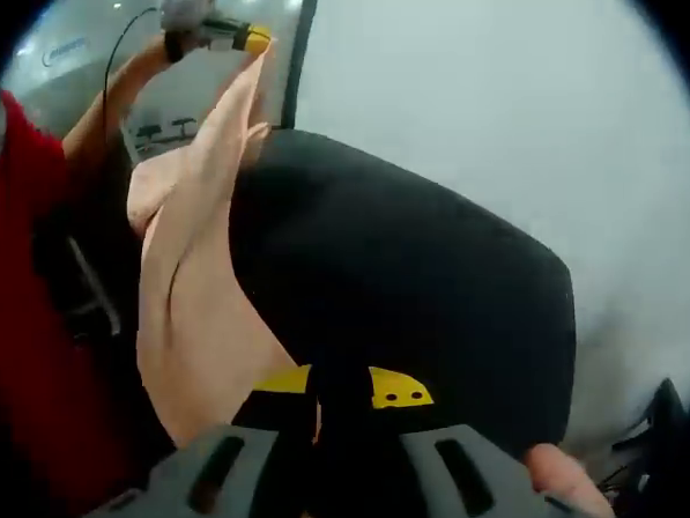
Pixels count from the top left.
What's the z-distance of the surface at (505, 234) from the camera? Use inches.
18.7 in from the camera.
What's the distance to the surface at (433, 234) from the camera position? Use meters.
About 0.384 m from the camera.
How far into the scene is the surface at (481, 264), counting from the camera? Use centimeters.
The surface at (481, 264) sits about 34.0 cm away.
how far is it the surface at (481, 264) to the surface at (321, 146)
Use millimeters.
Around 646 mm.
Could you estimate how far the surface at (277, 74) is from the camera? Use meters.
That's 0.879 m.
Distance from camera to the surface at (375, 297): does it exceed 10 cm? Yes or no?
yes
